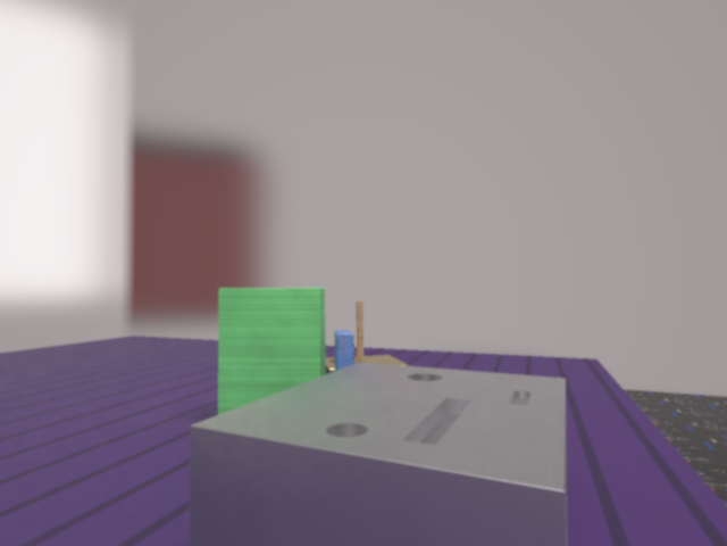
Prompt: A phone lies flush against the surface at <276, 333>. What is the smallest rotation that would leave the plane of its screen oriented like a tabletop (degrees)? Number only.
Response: 90

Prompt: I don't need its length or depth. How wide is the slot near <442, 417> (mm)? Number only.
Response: 15

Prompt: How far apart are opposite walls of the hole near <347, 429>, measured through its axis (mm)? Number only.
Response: 20

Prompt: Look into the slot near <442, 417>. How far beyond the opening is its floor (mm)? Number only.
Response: 9

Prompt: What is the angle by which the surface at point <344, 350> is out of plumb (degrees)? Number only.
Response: 0

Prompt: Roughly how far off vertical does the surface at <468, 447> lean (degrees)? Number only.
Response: 90

